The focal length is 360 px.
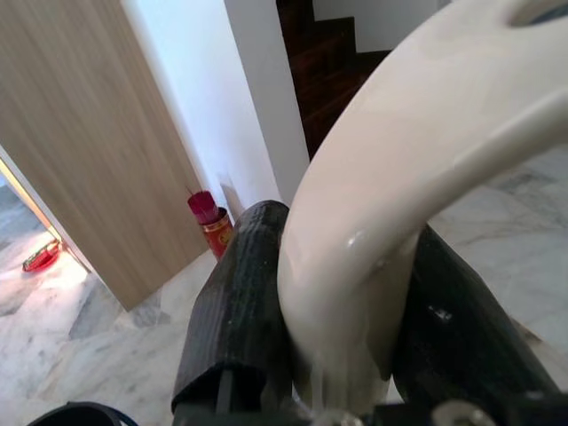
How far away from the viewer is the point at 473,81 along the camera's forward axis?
5.9 cm

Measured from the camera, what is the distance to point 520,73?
0.181ft

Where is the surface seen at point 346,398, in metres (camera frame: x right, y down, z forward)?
(0.012, 0.036, 0.068)

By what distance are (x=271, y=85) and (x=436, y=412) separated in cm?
86.0

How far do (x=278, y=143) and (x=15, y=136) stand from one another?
0.646m

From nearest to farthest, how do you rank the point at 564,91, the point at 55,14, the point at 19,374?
the point at 564,91 < the point at 55,14 < the point at 19,374

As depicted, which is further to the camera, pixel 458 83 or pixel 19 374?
pixel 19 374

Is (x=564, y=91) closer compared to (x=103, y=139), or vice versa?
(x=564, y=91)

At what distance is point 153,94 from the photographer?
1.072 metres

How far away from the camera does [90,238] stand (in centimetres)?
104.3

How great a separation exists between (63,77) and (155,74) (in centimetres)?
24.0

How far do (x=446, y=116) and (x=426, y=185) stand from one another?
0.039ft

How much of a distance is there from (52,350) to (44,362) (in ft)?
0.133

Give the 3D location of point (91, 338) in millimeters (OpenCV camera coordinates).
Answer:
(-610, 411, 1119)

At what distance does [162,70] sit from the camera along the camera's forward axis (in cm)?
101.1

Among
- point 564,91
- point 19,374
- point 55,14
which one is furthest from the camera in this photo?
point 19,374

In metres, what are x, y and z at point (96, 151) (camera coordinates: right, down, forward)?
(-0.530, -0.161, 0.997)

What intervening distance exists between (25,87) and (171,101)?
1.180 ft

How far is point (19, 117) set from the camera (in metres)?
0.869

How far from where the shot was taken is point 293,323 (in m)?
0.062

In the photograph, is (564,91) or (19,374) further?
(19,374)

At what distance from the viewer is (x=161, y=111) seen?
1.103m

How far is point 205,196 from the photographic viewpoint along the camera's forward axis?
3.570 ft
